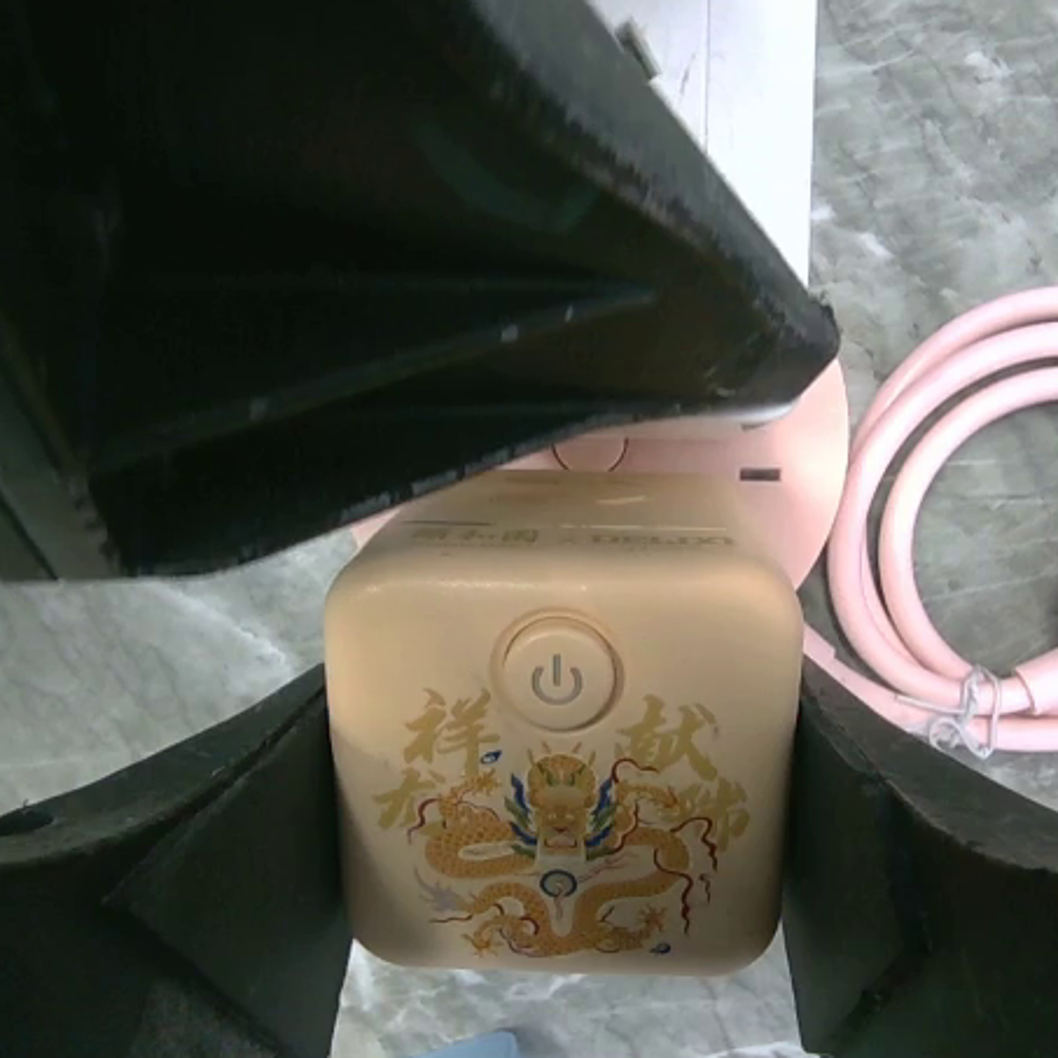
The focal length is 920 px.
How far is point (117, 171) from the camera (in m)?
0.059
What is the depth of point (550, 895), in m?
0.111
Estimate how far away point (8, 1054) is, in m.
0.061
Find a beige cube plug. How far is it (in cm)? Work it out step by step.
Pixel: (564, 650)
Edge pixels: (333, 718), (793, 726)
Size in the image = sqrt((793 - 333)**2 + (726 - 718)**2) = 460 px
Physical size ~ 5.4 cm
Depth = focal length * physical size / size in the image = 920 * 5.4 / 460 = 10.8 cm
